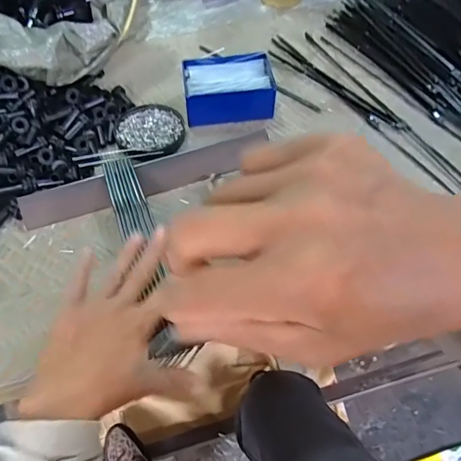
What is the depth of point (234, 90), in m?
0.528
